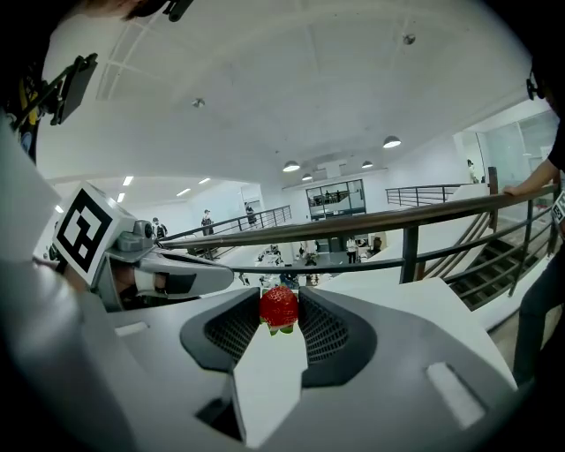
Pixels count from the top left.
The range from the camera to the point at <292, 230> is 0.601 meters.
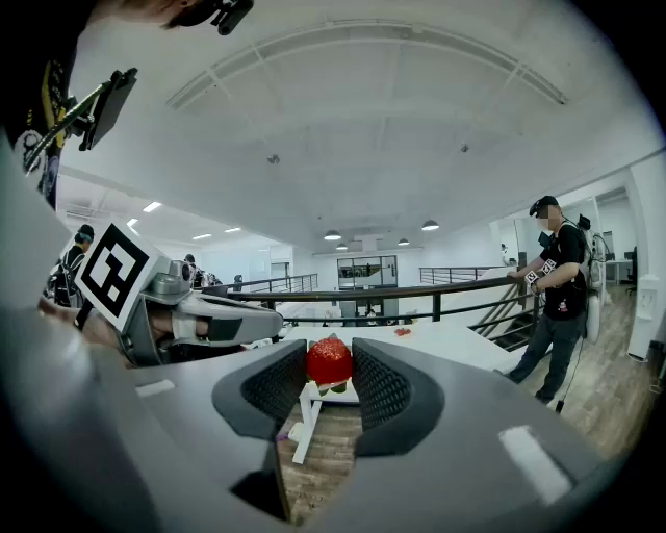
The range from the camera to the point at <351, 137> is 2.492 meters.
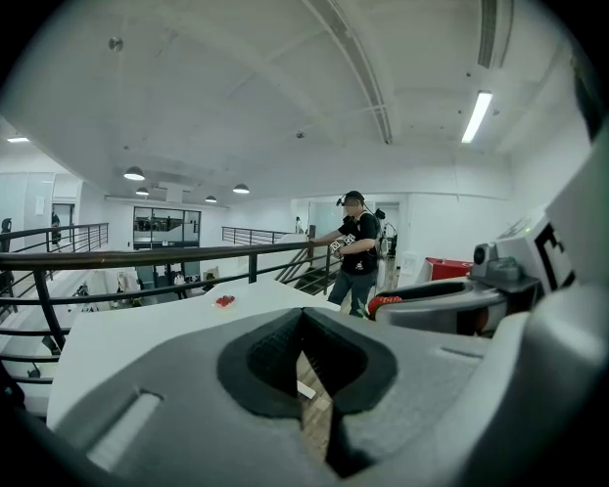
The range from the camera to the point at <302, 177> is 4.528 meters.
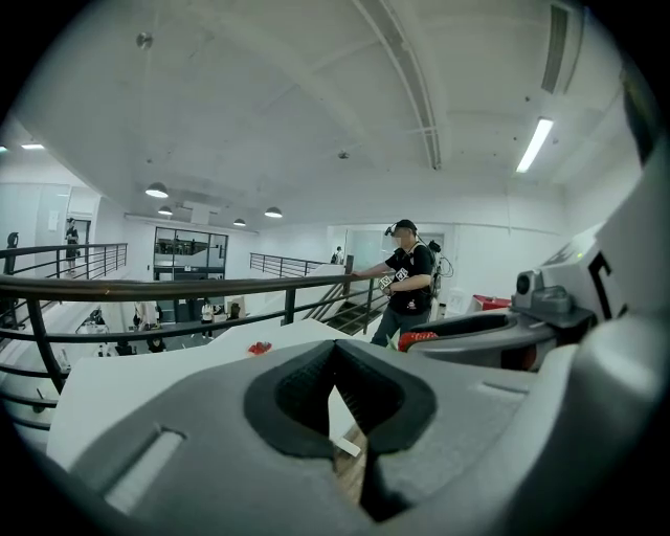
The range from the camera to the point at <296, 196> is 5.453 meters.
